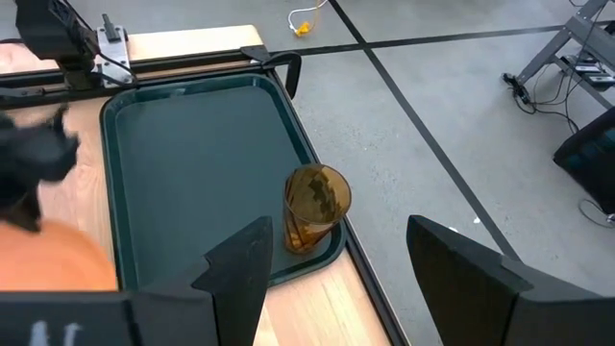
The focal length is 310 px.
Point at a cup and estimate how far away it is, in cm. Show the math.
Location: (317, 187)
Edge pixels: (317, 163), (317, 242)
Apparent size = 242 − 163 = 79 px
Real size ≈ 11.6 cm
Depth = focal length × real size ÷ apparent size = 310 × 11.6 ÷ 79 = 45.5 cm
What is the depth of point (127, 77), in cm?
62.8
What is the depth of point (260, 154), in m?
0.615
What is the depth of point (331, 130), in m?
1.834
